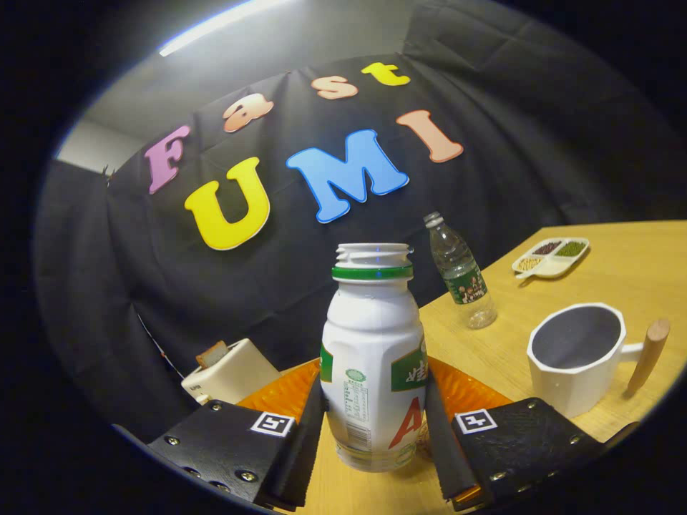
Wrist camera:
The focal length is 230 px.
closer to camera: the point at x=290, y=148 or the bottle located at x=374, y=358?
the bottle located at x=374, y=358
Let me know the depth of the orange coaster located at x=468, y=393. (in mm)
around 79 mm
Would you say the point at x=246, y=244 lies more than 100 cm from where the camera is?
no
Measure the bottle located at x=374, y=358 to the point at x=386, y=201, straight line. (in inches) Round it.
around 27 in
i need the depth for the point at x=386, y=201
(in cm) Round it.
around 71 cm
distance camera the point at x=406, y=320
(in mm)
around 99 mm
